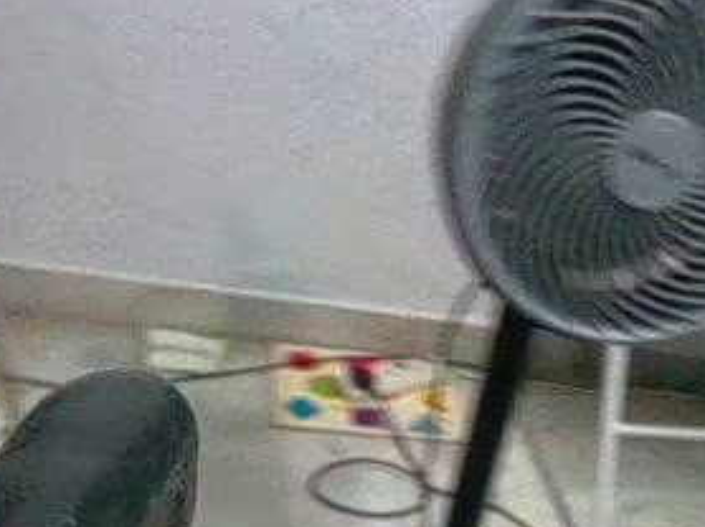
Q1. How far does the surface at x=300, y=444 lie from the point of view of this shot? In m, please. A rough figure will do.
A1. 1.34 m

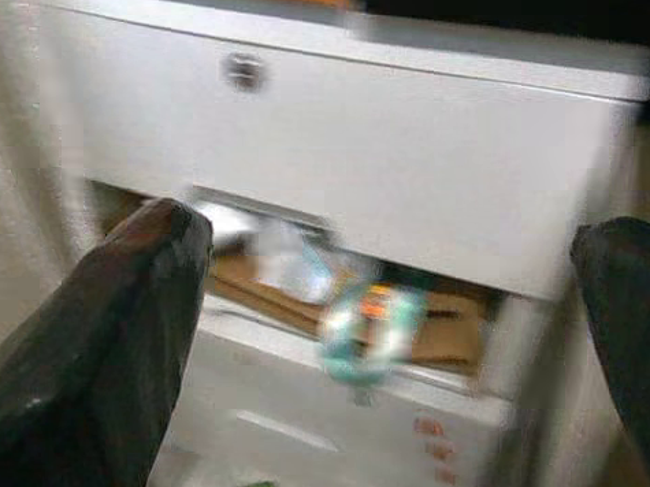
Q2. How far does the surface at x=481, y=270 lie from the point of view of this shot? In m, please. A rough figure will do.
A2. 0.37 m

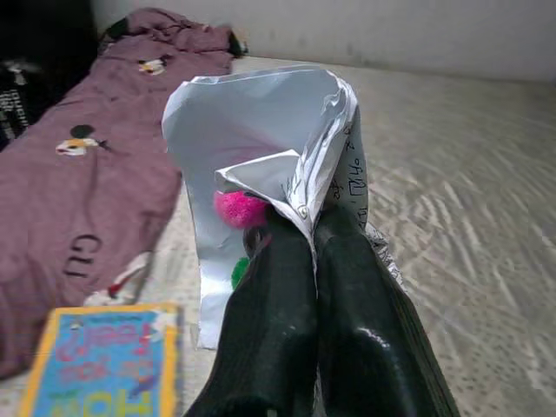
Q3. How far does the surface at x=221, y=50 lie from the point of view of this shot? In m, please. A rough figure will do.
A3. 1.23 m

